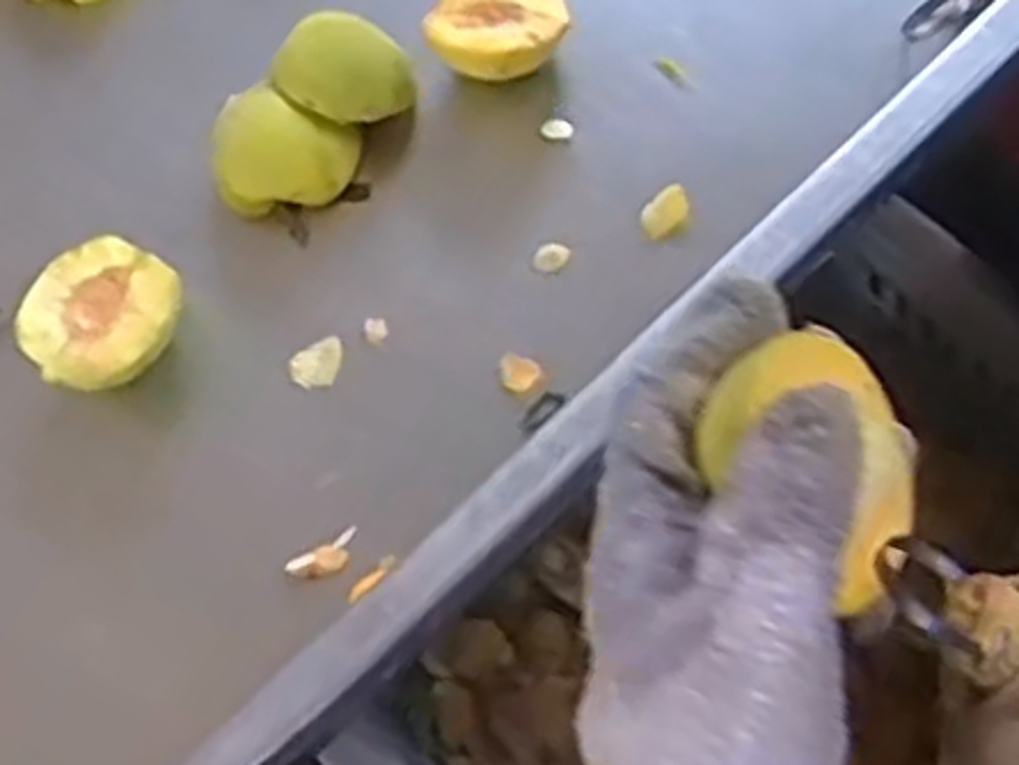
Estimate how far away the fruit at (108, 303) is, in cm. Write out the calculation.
Edges: (15, 313), (181, 313)
Real size ≈ 6.5 cm
Size in the image = 181 − 15 = 166 px
Focal length ≈ 1390 px
Depth = focal length × real size / size in the image = 1390 × 6.5 / 166 = 54.4 cm
